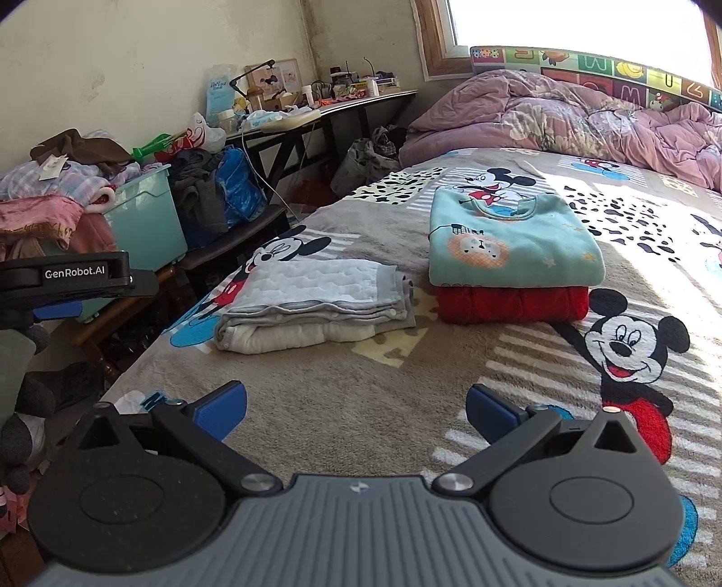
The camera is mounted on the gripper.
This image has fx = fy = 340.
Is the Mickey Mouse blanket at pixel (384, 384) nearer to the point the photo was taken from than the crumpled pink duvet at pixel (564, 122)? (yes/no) yes
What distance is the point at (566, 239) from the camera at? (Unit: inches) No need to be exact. Around 13 in.
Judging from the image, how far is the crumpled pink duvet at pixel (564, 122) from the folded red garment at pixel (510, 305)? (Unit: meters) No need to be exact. About 1.08 m, straight-line.
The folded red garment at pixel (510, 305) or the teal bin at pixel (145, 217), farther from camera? The teal bin is further away.
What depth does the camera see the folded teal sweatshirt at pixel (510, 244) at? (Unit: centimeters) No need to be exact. Roughly 35 cm from the viewpoint.
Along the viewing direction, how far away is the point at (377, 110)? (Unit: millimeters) Looks like 1723 mm.
